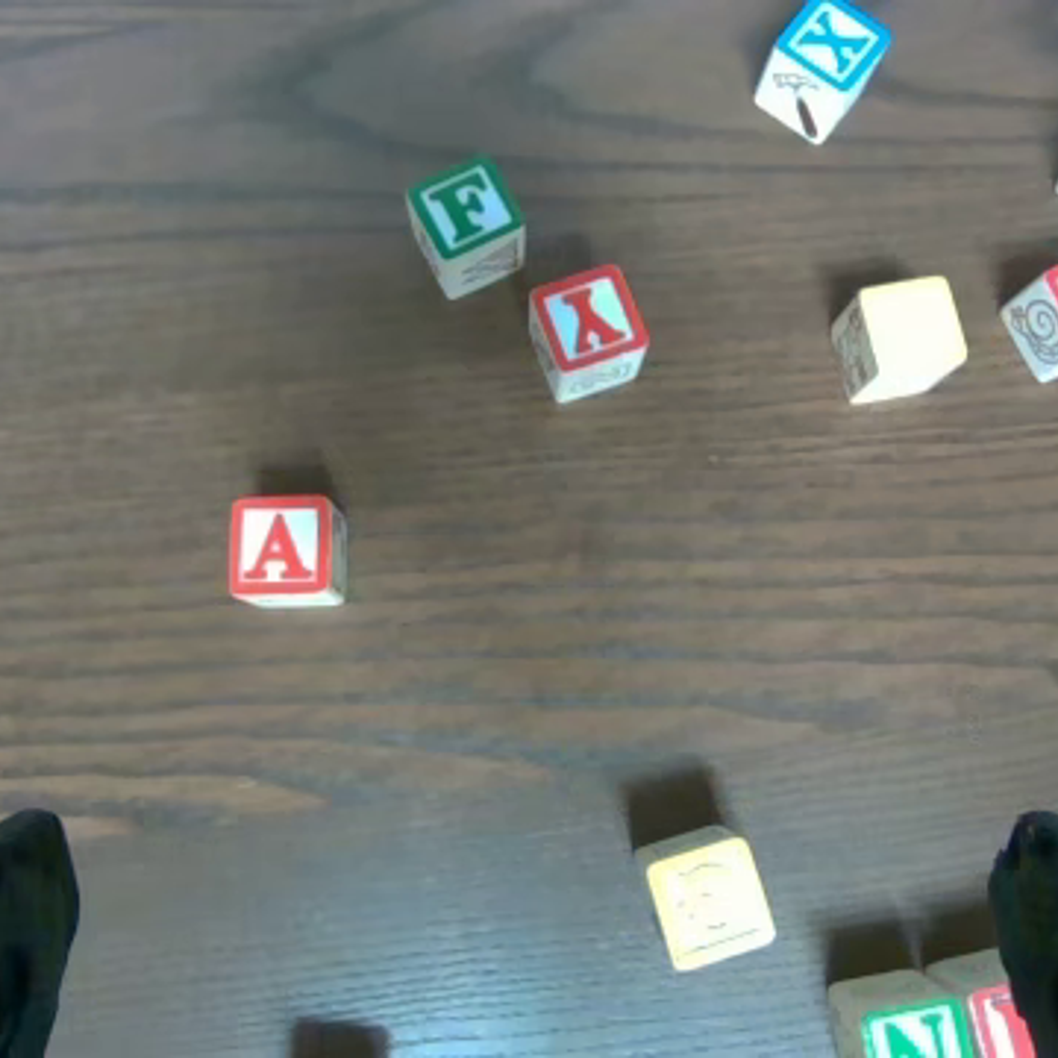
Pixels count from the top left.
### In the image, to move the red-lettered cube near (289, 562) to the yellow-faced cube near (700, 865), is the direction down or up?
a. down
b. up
a

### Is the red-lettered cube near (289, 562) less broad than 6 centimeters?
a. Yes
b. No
a

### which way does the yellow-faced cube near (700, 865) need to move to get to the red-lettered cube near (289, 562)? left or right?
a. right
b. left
b

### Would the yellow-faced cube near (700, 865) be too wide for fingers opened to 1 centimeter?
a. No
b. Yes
b

